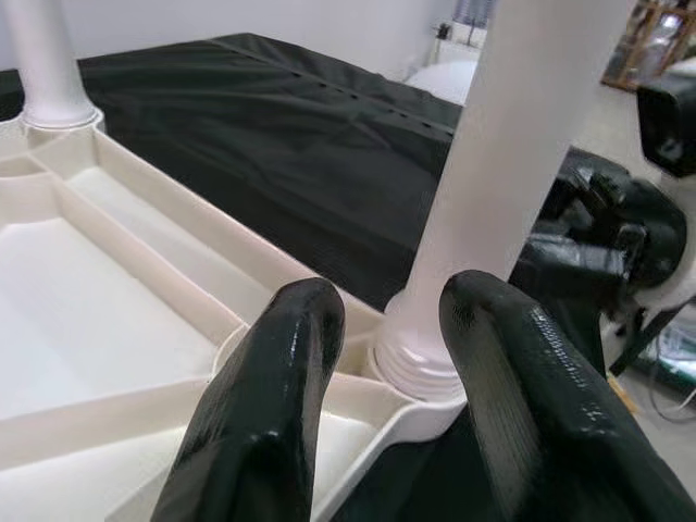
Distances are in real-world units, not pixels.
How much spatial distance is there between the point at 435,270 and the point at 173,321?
0.144 meters

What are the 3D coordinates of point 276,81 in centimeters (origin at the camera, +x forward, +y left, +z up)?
(57.4, 10.3, 22.8)

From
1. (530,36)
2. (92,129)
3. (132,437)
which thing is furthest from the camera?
(92,129)

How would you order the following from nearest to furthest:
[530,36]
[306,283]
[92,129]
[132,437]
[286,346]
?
1. [286,346]
2. [306,283]
3. [530,36]
4. [132,437]
5. [92,129]

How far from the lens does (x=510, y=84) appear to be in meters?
0.150

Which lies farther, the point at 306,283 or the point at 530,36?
the point at 530,36

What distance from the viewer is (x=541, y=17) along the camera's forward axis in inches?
5.45

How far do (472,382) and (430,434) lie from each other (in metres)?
0.153

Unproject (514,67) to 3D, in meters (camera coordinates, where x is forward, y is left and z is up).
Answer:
(0.148, -0.053, 0.063)

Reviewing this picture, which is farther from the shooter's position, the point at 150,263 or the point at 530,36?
the point at 150,263

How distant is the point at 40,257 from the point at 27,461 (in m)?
0.136

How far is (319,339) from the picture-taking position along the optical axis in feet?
0.261

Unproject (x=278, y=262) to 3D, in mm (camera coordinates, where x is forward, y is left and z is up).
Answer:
(263, 45, -4)

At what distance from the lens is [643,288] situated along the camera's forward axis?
21.9 centimetres

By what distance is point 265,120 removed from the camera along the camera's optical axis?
48.6cm

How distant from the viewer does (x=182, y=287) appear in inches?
9.57

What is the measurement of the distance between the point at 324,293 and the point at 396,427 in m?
0.139

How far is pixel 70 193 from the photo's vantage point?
0.293 metres

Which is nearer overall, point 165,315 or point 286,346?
point 286,346

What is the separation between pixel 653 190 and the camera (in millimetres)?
219

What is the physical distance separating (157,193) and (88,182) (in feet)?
0.213

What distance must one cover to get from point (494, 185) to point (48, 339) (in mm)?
225

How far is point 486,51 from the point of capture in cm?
15.6
